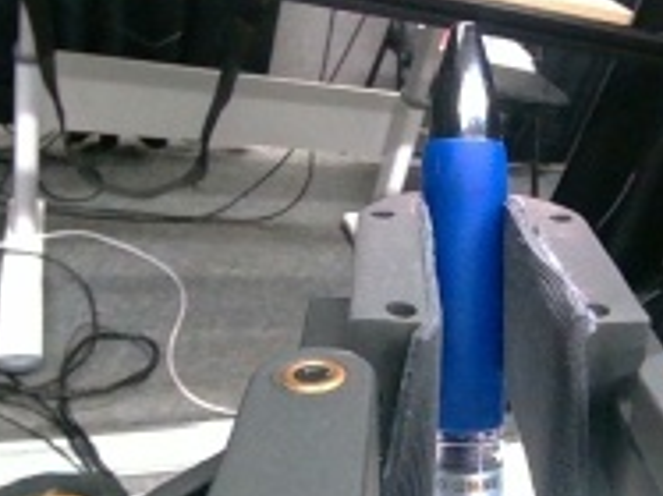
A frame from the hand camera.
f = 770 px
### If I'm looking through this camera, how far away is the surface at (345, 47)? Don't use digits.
One hundred ninety-four centimetres

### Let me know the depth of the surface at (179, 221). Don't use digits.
One hundred seventy-three centimetres

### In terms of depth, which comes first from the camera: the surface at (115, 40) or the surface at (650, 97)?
The surface at (650, 97)

